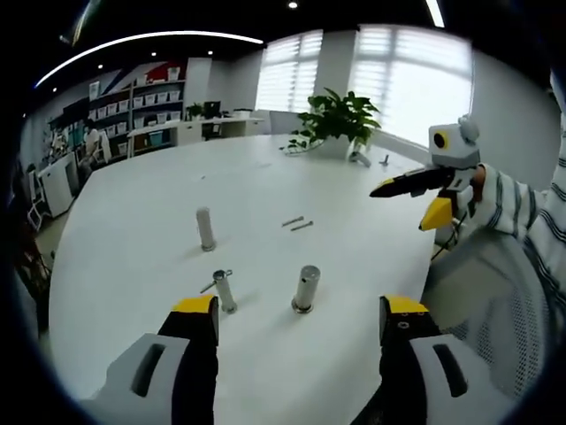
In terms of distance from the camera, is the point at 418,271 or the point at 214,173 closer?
the point at 418,271

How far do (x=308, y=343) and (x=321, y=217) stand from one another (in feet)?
0.861

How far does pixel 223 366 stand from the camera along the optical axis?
0.430 ft

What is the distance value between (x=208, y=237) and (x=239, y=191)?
8.31 inches

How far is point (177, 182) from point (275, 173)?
0.995 feet

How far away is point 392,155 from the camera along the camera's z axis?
4.703ft

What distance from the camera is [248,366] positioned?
0.451 feet

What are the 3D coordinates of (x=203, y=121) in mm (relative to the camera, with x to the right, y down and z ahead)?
(-1488, -1537, 2506)

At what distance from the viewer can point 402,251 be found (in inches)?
12.70

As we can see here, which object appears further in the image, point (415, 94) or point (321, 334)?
point (415, 94)

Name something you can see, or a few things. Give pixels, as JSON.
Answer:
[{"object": "striped sleeve", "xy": [531, 207]}]

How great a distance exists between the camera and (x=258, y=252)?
27.9 cm

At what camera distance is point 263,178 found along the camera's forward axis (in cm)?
53.3

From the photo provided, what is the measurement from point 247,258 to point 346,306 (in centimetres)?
15.4

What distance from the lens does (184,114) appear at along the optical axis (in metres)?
3.826

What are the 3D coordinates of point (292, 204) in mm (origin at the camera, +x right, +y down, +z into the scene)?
(-7, -26, 420)

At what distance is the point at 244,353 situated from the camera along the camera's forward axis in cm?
14.8

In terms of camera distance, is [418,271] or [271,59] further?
[271,59]
